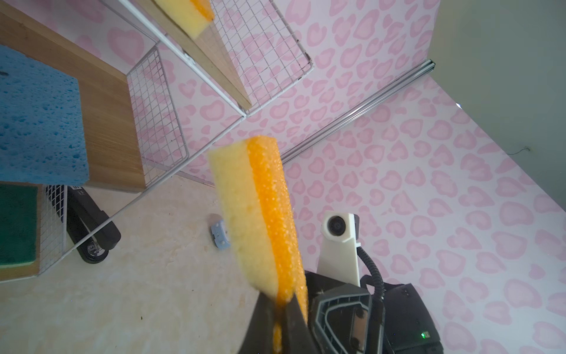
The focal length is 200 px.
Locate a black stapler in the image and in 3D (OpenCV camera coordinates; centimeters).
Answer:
[92,220], at (-32.8, 7.3, 35.3)

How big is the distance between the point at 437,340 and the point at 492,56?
67.5cm

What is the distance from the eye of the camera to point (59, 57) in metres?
0.222

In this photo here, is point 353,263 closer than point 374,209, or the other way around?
point 353,263

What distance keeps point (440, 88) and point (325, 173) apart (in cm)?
50.4

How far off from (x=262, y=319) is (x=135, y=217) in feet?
1.747

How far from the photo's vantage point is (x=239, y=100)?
0.600 ft

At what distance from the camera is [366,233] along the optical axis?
2.364 feet

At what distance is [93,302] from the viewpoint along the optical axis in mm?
342

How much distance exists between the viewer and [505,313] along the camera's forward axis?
0.539 m

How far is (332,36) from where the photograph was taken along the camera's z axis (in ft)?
1.755

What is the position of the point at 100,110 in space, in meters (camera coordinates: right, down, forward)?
(-0.207, -0.074, 0.234)

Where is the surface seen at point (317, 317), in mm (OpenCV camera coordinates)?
(29, 90, 136)

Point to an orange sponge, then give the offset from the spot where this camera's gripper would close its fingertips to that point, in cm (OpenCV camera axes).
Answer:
(263,214), offset (-0.4, -3.7, -1.5)

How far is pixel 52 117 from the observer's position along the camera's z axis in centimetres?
17.5

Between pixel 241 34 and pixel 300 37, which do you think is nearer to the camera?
pixel 241 34

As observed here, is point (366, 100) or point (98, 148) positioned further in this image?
point (366, 100)

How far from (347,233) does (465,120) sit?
0.767 meters

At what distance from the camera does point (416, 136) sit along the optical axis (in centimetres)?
72.4
